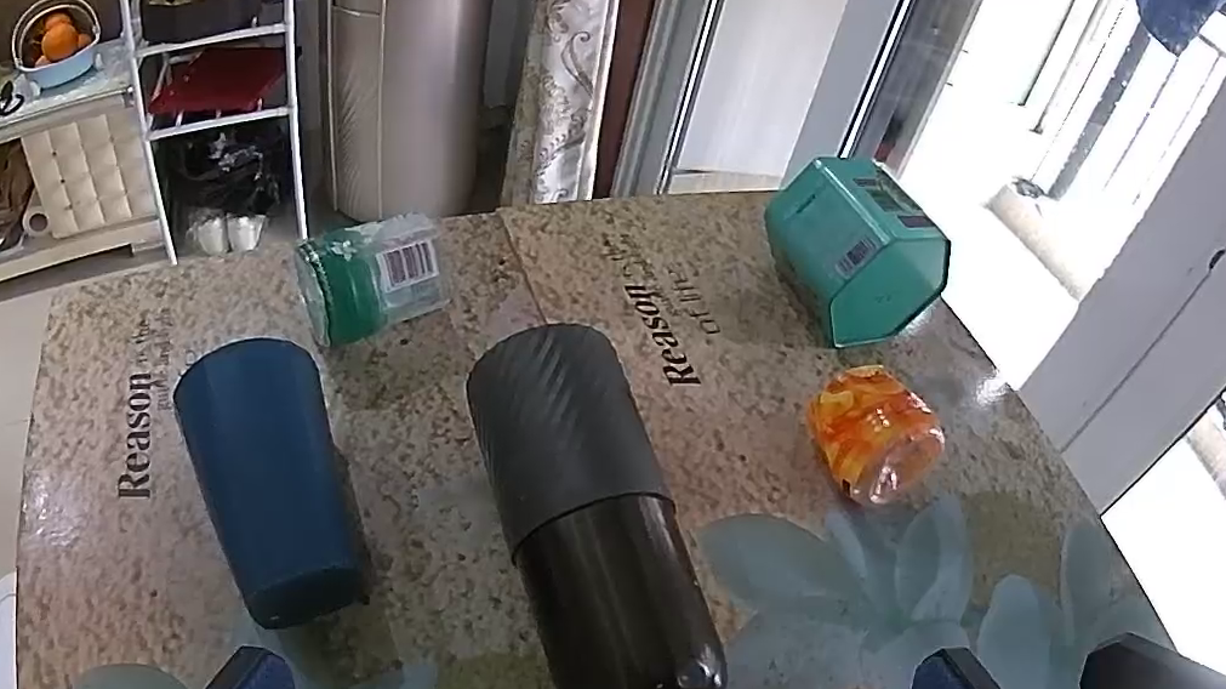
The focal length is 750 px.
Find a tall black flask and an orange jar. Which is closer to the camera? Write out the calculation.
Tall black flask: pixel (591, 535), depth ≈ 29.1 cm
Orange jar: pixel (876, 438), depth ≈ 37.1 cm
Compare the depths: 29.1 < 37.1
Closer to the camera: tall black flask
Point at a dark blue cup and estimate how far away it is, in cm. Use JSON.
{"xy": [269, 474], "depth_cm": 28.7}
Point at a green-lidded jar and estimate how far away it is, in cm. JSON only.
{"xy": [372, 274], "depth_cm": 37.6}
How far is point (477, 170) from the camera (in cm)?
161.5
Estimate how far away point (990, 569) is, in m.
0.402
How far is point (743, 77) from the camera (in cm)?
152.1
